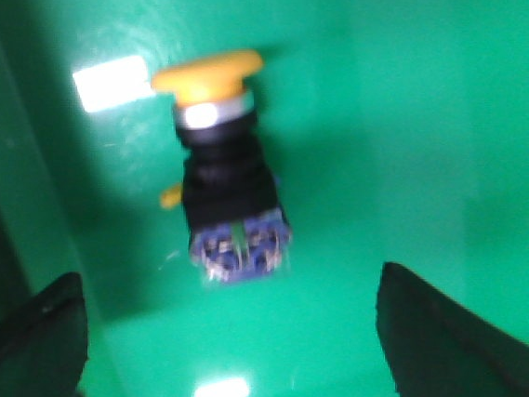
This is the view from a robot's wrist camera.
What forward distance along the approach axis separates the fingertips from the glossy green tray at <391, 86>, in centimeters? 8.2 cm.
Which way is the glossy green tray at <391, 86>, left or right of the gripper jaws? Right.
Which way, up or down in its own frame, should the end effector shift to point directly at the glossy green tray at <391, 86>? Up.
